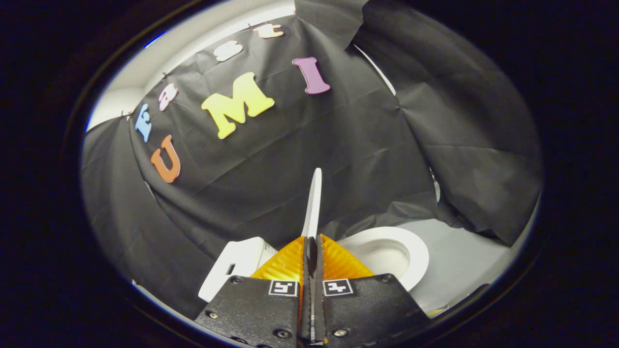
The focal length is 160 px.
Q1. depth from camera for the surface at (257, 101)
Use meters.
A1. The depth is 0.743 meters.

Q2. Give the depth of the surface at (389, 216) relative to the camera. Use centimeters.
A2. The depth is 106.8 centimeters.

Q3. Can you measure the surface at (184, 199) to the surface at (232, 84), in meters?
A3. That's roughly 1.007 meters.

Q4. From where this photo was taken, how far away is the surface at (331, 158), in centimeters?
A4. Roughly 93.3 centimeters.

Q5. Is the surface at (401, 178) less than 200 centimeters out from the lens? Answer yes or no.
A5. yes

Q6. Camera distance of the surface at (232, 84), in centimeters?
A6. It's about 68.1 centimeters away.

